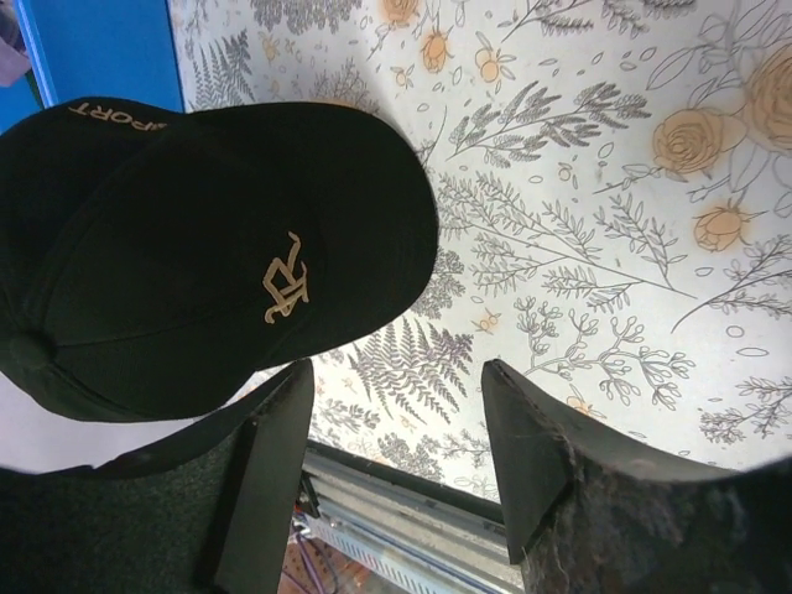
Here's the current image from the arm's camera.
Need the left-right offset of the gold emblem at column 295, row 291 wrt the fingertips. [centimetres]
Left by 5.7 cm
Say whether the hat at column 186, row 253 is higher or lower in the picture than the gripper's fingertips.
Higher
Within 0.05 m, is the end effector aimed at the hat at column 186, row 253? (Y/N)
N
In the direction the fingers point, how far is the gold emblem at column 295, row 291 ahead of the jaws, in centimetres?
9.3 cm
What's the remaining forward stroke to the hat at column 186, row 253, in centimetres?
7.5 cm
